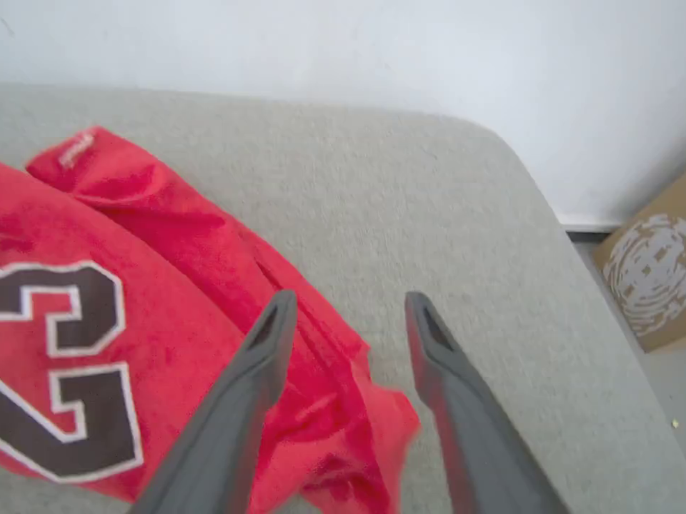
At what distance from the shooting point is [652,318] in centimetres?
63.8

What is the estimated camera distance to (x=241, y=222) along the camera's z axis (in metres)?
0.240

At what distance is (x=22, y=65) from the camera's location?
0.421 metres

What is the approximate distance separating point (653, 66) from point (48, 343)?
0.720 m

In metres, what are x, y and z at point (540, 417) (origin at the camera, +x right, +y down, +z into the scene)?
(0.114, 0.094, 0.200)

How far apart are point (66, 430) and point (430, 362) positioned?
0.144 metres

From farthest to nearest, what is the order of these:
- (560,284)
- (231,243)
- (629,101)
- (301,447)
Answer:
(629,101)
(560,284)
(231,243)
(301,447)

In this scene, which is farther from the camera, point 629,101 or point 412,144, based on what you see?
point 629,101

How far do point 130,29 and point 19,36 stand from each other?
0.430 ft

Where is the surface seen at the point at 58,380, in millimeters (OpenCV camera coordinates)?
(-112, 49, 137)

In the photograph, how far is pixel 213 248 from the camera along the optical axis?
0.633 ft

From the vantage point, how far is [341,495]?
0.153 meters

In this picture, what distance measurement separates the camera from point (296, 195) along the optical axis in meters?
0.267

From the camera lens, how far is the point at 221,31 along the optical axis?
41.0cm

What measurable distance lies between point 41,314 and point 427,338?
153 millimetres

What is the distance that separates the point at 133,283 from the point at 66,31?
1.379 ft

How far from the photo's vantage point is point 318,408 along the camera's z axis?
6.51 inches

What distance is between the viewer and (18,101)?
0.296 meters

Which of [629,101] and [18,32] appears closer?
[18,32]

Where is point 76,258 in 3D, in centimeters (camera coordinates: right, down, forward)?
(-12.1, 0.1, 15.9)

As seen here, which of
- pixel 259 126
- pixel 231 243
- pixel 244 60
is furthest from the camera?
pixel 244 60

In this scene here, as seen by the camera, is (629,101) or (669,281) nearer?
(629,101)

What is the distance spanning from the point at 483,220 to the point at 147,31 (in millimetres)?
431
